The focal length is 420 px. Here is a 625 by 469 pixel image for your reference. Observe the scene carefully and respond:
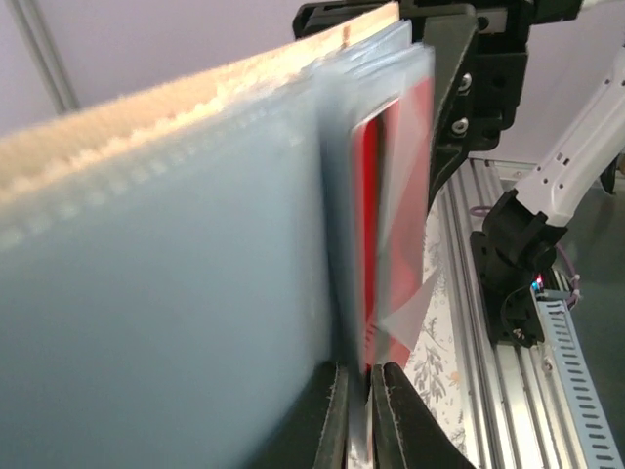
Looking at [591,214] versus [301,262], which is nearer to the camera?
[301,262]

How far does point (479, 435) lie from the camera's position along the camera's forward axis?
0.445 meters

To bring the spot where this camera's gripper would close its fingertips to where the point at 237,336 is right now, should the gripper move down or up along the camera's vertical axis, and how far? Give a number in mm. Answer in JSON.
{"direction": "up", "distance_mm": 18}

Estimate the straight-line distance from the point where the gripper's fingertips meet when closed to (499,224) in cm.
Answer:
46.1

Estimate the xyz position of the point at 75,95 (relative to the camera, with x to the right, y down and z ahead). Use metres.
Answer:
(-0.435, -0.258, 0.820)

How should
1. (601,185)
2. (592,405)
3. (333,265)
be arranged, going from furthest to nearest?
(601,185) > (592,405) > (333,265)

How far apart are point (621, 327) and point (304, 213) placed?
63.2cm

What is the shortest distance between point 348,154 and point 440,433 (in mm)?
47

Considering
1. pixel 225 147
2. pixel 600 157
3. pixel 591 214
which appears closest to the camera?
pixel 225 147

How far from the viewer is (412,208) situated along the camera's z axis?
0.335 feet

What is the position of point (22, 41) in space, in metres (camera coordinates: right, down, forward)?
(-0.466, -0.312, 0.725)

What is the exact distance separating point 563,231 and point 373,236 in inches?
18.98

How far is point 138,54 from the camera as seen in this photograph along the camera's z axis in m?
0.749

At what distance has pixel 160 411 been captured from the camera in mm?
58

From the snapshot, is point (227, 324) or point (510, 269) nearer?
point (227, 324)

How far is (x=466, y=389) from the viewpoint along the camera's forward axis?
48.2cm

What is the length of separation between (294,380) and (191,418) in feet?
0.074

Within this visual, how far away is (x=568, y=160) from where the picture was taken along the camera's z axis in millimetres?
434

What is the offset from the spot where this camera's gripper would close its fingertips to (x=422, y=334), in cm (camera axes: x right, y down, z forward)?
(13.1, 9.5, 44.0)

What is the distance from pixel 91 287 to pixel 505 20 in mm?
183

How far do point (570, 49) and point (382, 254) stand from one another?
74.4 centimetres

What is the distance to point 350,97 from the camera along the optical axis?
0.073 m

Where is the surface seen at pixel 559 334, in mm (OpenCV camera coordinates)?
(324, 132, 525)

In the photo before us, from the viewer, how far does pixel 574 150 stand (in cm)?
42.6

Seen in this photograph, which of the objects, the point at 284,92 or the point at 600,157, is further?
the point at 600,157

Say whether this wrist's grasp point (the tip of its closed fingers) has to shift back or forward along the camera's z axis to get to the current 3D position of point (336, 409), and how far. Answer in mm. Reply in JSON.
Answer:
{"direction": "back", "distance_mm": 22}

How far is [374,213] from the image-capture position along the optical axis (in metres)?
0.085
